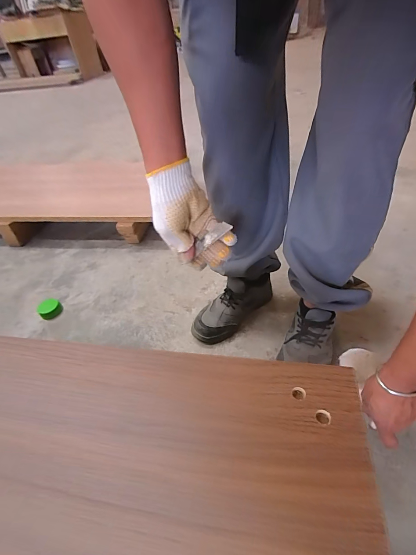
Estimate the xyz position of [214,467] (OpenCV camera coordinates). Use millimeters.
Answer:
(5, 152, 207)

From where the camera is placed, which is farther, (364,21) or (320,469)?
(364,21)

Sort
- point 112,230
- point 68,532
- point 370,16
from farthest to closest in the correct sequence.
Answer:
point 112,230
point 370,16
point 68,532

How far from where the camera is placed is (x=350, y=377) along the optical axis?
24.6 centimetres

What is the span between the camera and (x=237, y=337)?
69.2cm

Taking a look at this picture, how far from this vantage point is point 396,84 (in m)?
0.342

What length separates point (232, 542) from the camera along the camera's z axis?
0.566ft

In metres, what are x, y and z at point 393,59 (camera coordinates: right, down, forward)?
(0.208, -0.240, 0.338)

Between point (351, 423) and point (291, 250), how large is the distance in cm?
32.8

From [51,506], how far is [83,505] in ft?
0.075

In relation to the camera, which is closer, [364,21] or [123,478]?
[123,478]

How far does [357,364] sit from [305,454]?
382 mm

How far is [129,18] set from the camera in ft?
1.144

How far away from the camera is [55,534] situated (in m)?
0.186

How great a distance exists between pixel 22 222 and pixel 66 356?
1.001 metres

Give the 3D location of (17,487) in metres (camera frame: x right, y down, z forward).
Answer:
(-0.149, 0.165, 0.204)

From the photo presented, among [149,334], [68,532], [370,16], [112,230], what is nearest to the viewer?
[68,532]

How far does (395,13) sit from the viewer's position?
0.326m

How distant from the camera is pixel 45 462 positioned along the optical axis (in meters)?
0.217

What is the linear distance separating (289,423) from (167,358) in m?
0.132

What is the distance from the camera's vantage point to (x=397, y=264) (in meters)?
0.822

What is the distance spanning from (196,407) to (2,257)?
1068 millimetres

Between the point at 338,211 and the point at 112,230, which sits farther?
the point at 112,230
